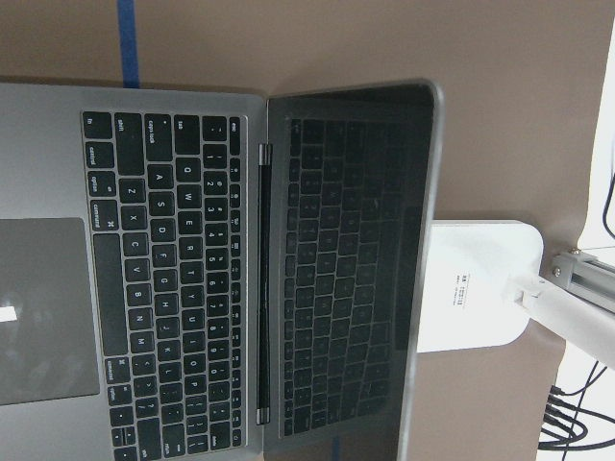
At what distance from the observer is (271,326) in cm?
36.7

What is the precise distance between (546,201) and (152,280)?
351 millimetres

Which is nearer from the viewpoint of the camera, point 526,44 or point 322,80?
point 322,80

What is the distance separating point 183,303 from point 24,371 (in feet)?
0.396

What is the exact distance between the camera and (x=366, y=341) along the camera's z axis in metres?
0.241

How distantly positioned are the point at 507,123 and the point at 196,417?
35.9 centimetres

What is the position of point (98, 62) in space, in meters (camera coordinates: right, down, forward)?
(-0.135, -0.110, 0.288)

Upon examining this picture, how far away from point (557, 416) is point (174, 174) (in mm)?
548

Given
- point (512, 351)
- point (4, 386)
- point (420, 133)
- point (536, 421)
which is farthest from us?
point (536, 421)

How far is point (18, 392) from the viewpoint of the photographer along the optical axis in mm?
324

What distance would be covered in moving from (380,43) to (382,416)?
0.258 meters

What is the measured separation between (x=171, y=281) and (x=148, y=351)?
59mm

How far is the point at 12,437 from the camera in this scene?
1.086 ft

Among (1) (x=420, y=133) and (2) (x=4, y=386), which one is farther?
(2) (x=4, y=386)

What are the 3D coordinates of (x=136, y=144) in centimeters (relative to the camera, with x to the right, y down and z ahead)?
(-11.6, -6.0, 30.4)

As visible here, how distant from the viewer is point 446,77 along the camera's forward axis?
0.354 metres

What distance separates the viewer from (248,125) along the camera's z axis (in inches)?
12.65

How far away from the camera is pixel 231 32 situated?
0.304m

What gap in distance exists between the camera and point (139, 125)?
0.301m

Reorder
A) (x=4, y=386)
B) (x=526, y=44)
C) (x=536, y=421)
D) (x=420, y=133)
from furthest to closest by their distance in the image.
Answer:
(x=536, y=421)
(x=526, y=44)
(x=4, y=386)
(x=420, y=133)

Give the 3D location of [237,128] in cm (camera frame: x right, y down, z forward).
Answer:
(-5.0, -7.5, 31.9)

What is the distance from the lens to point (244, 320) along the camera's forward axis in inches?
14.11

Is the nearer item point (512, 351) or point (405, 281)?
point (405, 281)
